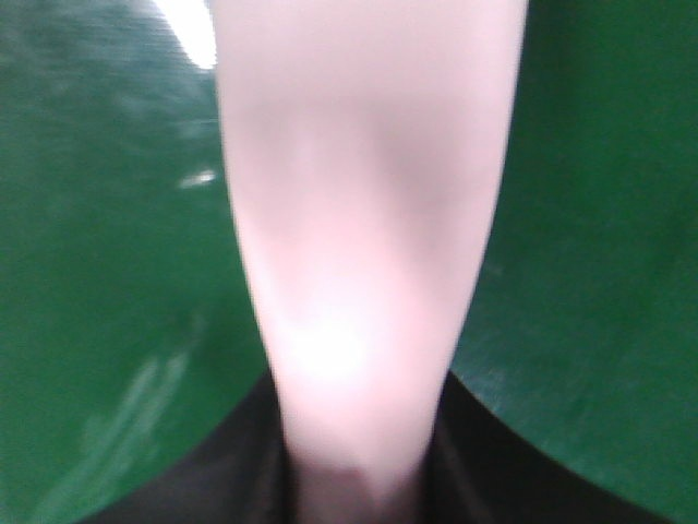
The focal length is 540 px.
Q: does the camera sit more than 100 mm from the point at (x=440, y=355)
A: no
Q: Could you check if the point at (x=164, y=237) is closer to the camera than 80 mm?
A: no
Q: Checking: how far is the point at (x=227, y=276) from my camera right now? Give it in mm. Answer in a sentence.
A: Looking through the camera, the point at (x=227, y=276) is about 149 mm away.
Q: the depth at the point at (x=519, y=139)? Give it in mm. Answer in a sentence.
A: Along the camera's viewing axis, the point at (x=519, y=139) is 134 mm out.
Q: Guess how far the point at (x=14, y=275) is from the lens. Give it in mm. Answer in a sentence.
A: The distance from the camera to the point at (x=14, y=275) comes out to 150 mm.
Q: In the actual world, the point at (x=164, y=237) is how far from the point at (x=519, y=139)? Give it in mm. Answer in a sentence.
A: The distance of the point at (x=164, y=237) from the point at (x=519, y=139) is about 96 mm.
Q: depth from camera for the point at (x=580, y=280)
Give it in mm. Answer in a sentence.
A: The camera is separated from the point at (x=580, y=280) by 149 mm.
